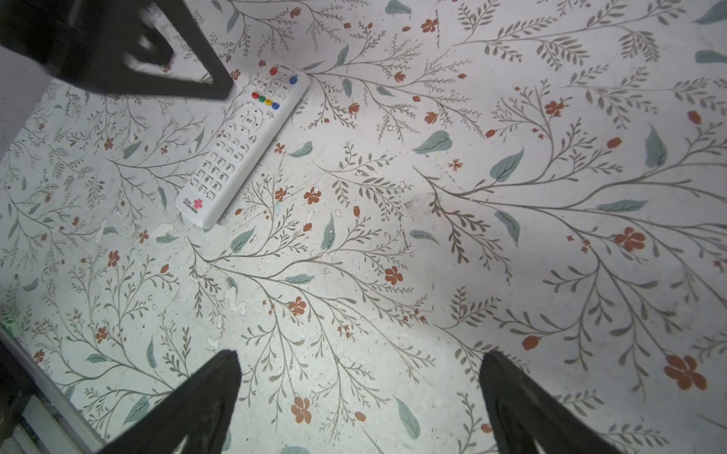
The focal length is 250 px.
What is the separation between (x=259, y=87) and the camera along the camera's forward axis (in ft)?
0.95

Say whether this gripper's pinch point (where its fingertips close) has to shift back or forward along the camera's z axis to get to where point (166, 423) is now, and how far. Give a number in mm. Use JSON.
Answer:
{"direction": "back", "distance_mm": 33}

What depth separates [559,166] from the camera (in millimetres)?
195

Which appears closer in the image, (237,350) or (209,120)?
(237,350)

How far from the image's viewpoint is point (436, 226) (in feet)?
0.68

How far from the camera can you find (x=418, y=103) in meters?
0.24

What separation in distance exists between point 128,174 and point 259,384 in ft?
0.99

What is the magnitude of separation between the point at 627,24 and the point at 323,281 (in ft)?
1.05

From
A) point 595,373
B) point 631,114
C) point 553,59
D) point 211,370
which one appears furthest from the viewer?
point 553,59

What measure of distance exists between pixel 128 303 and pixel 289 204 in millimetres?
208

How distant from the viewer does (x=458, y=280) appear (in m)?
0.19

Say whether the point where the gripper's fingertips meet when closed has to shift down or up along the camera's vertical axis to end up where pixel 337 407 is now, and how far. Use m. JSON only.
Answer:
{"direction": "down", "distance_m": 0.084}

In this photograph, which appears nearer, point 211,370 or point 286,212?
point 211,370

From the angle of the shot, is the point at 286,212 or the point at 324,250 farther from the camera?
the point at 286,212

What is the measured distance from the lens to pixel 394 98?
24.8cm

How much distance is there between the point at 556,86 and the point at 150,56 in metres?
0.31

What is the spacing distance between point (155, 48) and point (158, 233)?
19.2 centimetres

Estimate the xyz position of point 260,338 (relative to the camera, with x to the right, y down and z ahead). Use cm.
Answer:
(-8.9, 9.7, 22.5)

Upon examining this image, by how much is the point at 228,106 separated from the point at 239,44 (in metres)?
0.09

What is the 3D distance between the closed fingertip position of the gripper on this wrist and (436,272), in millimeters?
123

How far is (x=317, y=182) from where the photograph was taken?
0.818 ft

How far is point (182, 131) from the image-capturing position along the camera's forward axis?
12.58 inches

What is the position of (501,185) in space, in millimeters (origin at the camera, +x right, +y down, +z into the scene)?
(112, -26, 203)

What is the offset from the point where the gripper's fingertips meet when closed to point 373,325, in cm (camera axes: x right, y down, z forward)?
(1.2, 2.8, 10.9)

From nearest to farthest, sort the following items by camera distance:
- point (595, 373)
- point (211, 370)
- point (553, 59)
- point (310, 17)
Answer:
1. point (211, 370)
2. point (595, 373)
3. point (553, 59)
4. point (310, 17)

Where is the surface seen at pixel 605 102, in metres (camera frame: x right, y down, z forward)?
(0.191, -0.086, 0.197)

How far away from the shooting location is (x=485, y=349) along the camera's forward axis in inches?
7.05
